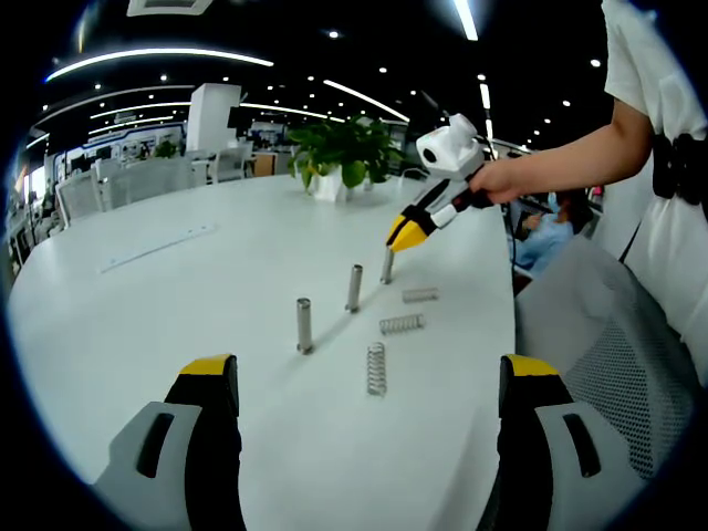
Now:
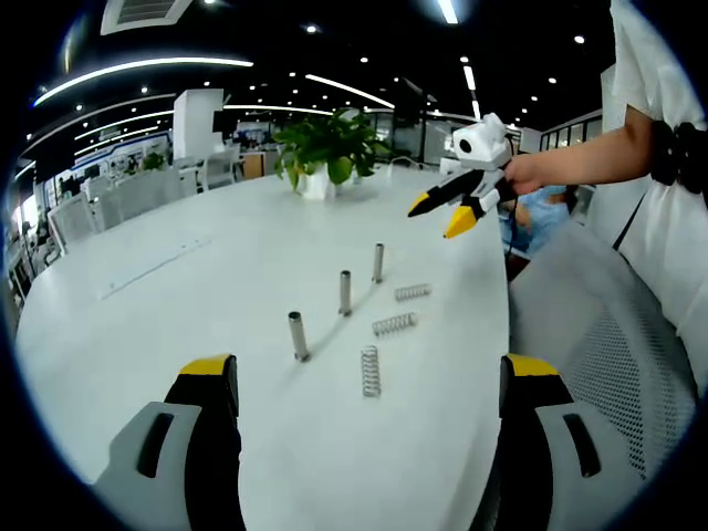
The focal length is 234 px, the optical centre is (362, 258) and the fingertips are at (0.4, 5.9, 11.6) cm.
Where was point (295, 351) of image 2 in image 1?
[299, 342]
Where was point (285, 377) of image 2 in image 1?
[287, 368]
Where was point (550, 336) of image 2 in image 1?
[555, 345]
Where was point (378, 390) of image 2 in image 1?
[383, 388]
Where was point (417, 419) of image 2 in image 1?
[421, 420]
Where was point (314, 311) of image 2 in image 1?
[320, 305]
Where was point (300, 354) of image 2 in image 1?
[303, 346]
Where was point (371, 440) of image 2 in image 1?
[372, 439]
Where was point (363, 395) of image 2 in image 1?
[367, 392]
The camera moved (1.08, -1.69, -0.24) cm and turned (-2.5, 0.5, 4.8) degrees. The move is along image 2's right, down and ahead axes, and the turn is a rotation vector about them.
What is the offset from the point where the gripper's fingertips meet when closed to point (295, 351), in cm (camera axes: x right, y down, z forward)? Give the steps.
Same point in image 1: (299, 342)
Lens distortion: too large to triangulate
Depth by eye ~ 20.7 cm
Right of the camera ~ -6.5 cm
Down from the camera ~ 9.0 cm
Offset = (right, down, depth) - fingertips = (-6.5, 9.0, 20.7) - (0.4, 5.9, 11.6) = (-6.9, 3.1, 9.1) cm
Between the fingers? no
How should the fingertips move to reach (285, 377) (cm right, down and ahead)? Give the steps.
Same point in image 1: (287, 368)
Lens distortion: too large to triangulate
Depth by eye ~ 19.2 cm
Right of the camera ~ -7.3 cm
Down from the camera ~ 11.3 cm
Offset = (right, down, depth) - fingertips = (-7.3, 11.3, 19.2) - (0.4, 5.9, 11.6) = (-7.7, 5.4, 7.6) cm
Between the fingers? no
